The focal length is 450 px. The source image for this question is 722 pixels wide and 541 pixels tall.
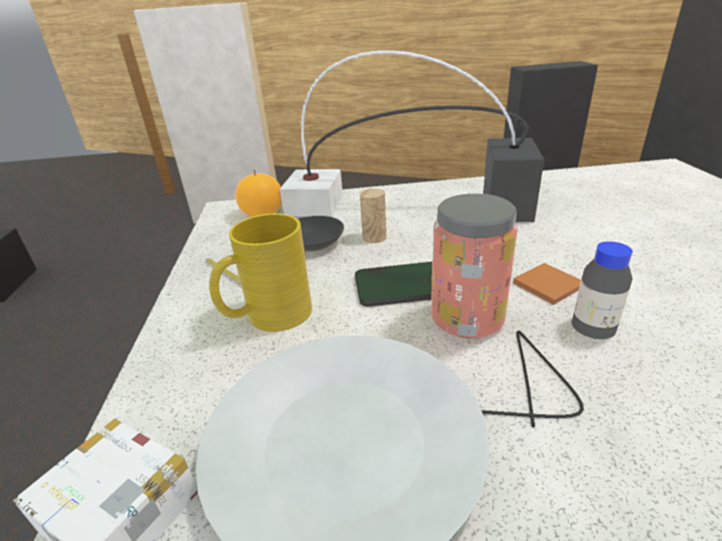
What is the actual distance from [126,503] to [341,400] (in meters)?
0.174

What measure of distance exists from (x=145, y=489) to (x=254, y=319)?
0.218m

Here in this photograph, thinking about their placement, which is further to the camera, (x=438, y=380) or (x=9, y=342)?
(x=9, y=342)

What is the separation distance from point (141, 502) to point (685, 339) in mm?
490

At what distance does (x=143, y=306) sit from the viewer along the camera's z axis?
7.239ft

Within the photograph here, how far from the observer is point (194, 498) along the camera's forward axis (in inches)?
12.89

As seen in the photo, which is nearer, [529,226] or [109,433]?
[109,433]

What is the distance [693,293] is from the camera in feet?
1.640

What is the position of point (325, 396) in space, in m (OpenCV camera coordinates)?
(-0.032, 0.112, 0.398)

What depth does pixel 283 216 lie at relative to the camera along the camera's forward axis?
0.488 m

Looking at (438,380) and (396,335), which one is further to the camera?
(396,335)

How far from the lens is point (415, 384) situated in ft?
1.296

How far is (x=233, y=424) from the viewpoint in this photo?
36.5 centimetres

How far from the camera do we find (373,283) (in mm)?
542

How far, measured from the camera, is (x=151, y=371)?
0.445 metres

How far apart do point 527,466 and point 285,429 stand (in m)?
0.191

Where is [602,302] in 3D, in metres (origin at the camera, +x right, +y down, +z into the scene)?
(0.229, 0.030, 0.424)

